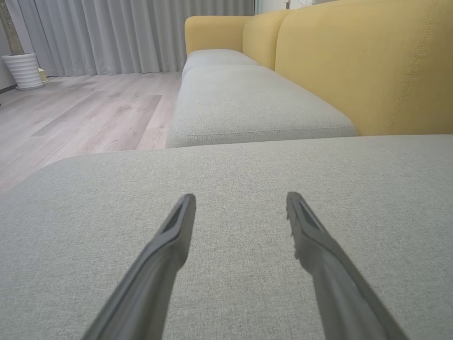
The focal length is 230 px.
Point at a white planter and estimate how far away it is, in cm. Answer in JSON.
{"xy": [24, 71], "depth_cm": 245.1}
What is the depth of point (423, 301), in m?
0.191
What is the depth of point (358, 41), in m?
0.707
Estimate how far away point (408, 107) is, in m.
0.596
